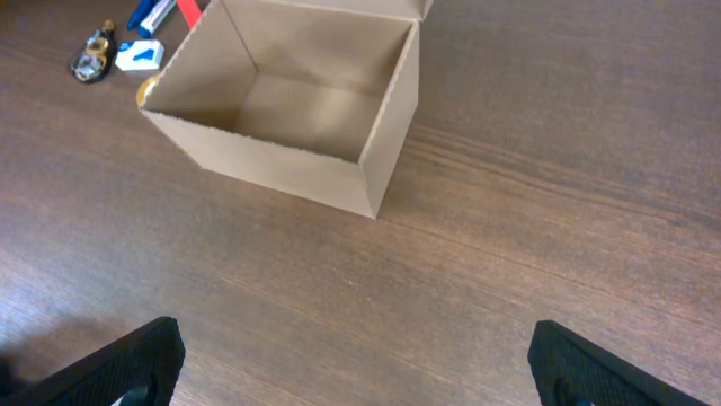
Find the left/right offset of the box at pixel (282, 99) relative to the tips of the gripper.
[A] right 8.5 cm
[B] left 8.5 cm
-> B
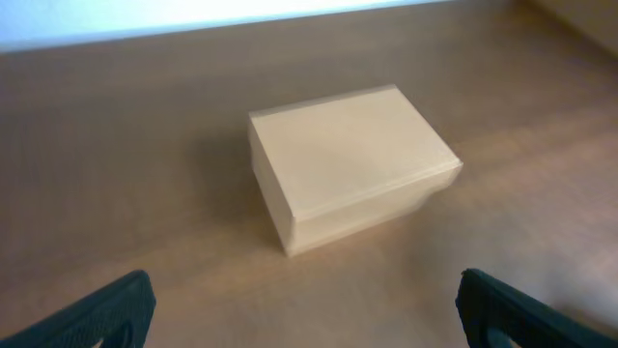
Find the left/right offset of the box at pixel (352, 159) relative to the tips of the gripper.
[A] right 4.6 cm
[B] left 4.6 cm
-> A
